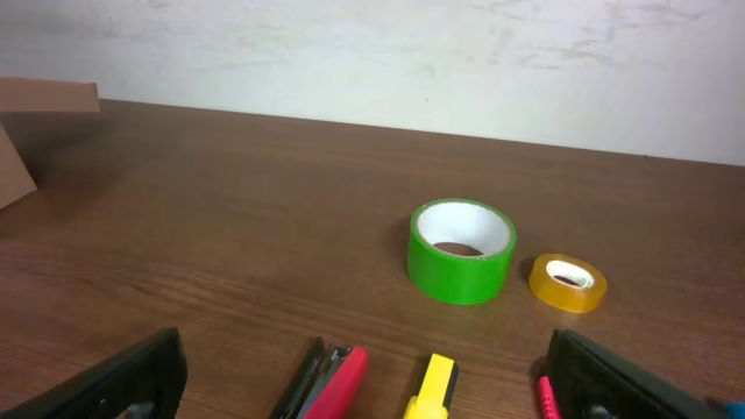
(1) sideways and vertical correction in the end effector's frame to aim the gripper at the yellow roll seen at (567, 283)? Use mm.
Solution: Right by 162 mm, then down by 114 mm
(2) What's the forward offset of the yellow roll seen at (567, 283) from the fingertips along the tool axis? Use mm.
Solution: Approximately 185 mm
